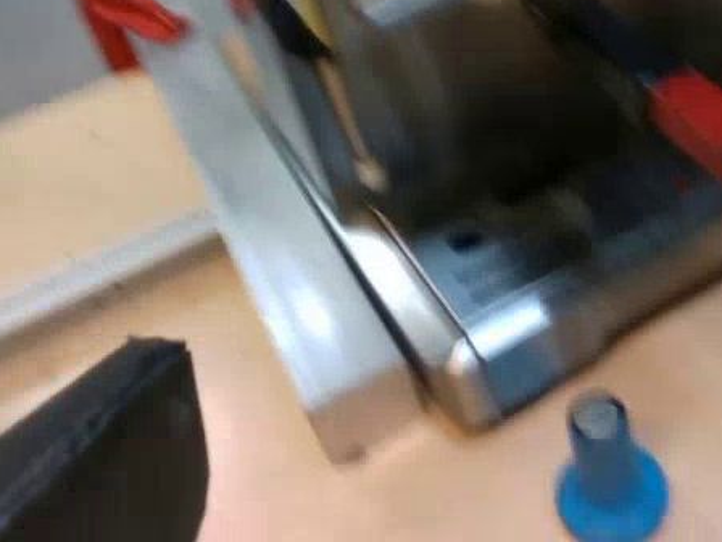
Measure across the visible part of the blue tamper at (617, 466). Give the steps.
Physical size ≈ 4.5 cm
Opposite edges: (561, 466), (659, 466)
Apparent size = 659 − 561 = 98 px
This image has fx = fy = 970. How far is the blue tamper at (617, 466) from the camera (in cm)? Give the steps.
Distance = focal length × physical size ÷ apparent size = 970 × 4.5 ÷ 98 = 44.5 cm
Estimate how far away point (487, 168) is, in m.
0.55
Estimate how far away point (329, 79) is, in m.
0.48
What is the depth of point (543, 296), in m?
0.47
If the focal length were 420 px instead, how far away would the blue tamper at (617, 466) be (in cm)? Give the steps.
Distance = focal length × physical size ÷ apparent size = 420 × 4.5 ÷ 98 = 19.3 cm
